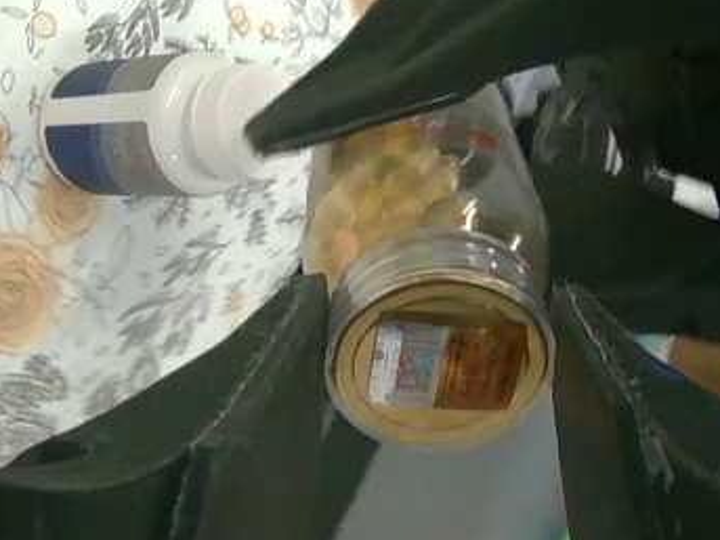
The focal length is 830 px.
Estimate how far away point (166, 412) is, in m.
0.084
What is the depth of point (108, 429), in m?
0.079
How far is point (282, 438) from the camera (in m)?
0.102
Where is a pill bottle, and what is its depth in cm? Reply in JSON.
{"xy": [427, 238], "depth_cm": 14.1}
